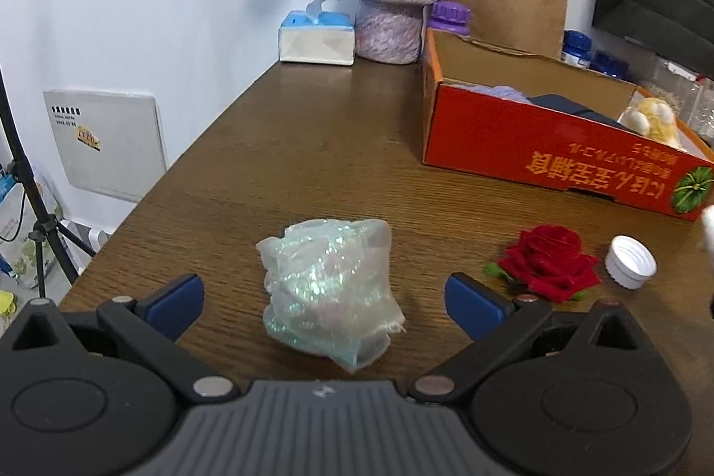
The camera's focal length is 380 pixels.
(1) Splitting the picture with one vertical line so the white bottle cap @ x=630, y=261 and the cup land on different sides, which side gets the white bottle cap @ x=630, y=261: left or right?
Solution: right
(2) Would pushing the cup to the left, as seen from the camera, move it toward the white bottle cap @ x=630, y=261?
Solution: no
